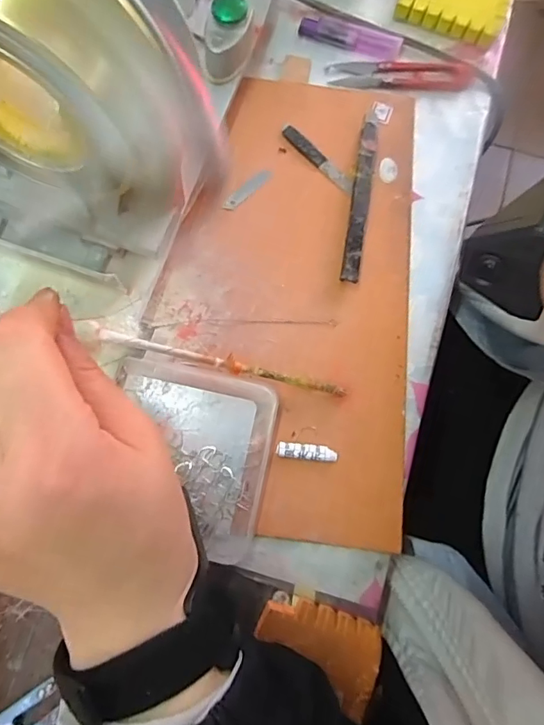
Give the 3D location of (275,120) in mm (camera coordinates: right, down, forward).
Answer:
(0, -178, 350)

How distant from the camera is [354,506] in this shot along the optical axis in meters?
0.288

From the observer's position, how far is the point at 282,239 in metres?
0.328

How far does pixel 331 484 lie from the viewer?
0.290m

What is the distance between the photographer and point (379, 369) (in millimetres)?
312

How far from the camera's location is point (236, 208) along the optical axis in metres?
0.329

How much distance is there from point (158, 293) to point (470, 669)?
0.273 meters

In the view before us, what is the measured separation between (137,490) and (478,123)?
0.365 metres

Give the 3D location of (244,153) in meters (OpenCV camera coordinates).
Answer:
(-0.022, -0.151, 0.343)

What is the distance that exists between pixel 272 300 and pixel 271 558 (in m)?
0.162

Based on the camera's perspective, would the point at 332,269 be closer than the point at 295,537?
No

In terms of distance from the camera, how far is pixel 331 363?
31.1cm

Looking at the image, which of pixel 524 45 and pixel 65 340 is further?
pixel 524 45

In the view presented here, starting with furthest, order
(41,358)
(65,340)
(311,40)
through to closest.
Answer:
1. (311,40)
2. (65,340)
3. (41,358)

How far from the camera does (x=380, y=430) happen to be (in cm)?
30.3

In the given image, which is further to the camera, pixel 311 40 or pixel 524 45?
pixel 524 45

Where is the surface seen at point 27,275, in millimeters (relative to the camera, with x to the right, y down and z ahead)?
(-152, -54, 280)

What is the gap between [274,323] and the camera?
0.314 m

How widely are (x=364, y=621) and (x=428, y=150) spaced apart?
0.320 meters

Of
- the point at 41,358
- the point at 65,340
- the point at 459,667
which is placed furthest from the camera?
the point at 459,667

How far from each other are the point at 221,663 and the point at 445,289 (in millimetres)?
261

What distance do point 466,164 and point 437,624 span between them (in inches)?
12.17

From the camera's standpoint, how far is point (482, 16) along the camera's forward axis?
0.375 meters
